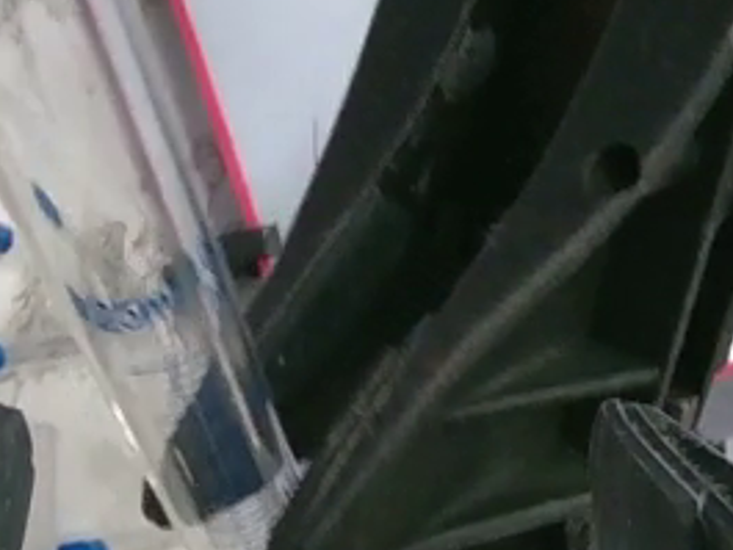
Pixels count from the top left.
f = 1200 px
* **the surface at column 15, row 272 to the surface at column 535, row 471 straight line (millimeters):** 297
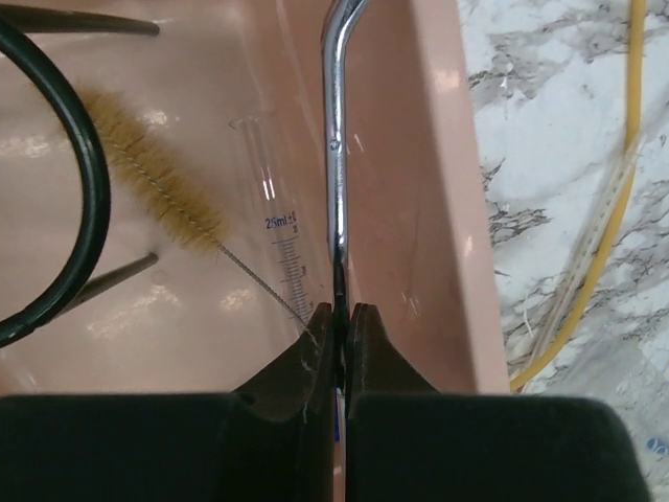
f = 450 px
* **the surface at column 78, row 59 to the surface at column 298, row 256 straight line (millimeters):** 131
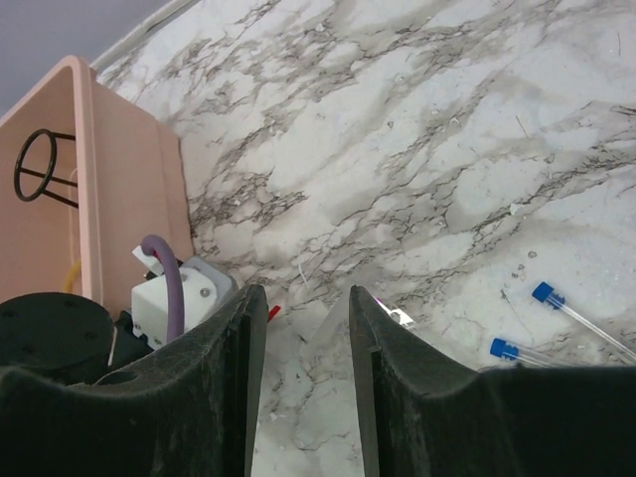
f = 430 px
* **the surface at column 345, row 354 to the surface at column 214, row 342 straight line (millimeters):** 295
